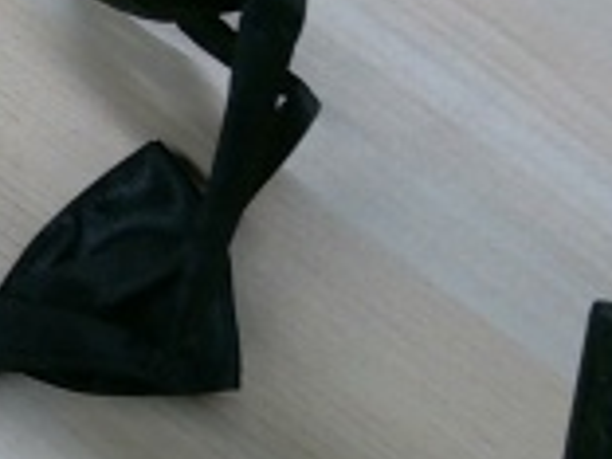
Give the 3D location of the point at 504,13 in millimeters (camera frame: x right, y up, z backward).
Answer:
(37, 41, -179)

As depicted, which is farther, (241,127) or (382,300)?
(382,300)

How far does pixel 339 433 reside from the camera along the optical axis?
0.161 m

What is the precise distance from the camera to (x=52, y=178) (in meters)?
0.160

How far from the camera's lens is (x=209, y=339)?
154 mm

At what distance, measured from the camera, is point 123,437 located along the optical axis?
155mm

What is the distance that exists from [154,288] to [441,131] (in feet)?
0.207

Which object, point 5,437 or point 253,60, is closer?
point 253,60

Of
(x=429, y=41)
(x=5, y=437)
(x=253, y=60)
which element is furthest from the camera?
(x=429, y=41)

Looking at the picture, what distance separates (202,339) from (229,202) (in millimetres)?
27

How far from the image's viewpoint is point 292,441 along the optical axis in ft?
0.523

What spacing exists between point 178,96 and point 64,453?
0.072m

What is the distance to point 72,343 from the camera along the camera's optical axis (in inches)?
5.79

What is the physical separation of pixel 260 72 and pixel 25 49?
6.4 centimetres

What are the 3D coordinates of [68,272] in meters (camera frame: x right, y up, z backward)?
(-0.044, -0.008, -0.153)

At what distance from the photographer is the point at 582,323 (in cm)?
17.1

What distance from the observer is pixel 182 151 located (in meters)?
0.165
